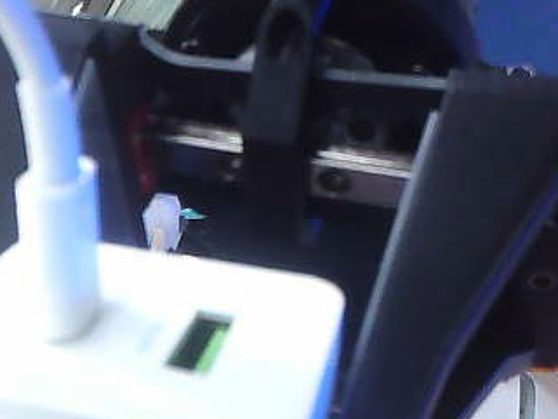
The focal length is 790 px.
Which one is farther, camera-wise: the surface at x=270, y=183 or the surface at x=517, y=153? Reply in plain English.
The surface at x=270, y=183 lies farther out.
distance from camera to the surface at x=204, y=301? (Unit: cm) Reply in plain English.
Around 9.2 centimeters.
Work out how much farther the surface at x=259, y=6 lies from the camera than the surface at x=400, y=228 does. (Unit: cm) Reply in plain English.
My estimate is 4.3 centimeters.
